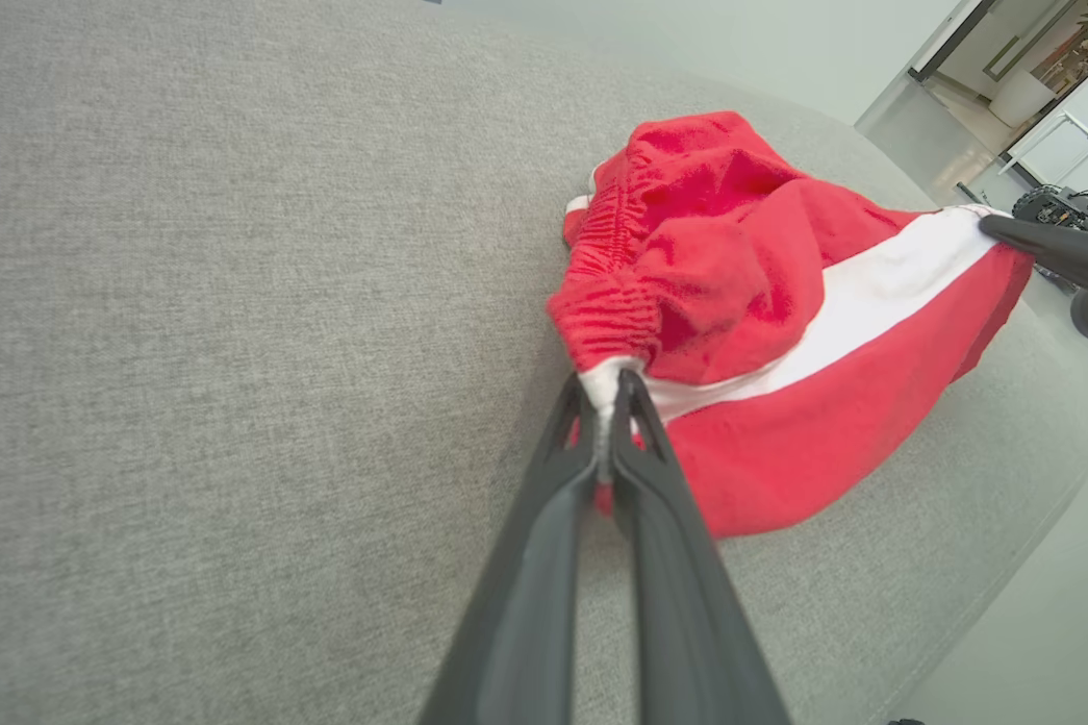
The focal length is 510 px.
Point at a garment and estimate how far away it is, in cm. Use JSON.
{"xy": [799, 305], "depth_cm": 17.7}
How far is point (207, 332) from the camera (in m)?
0.145
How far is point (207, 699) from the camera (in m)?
0.108
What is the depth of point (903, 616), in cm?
22.1
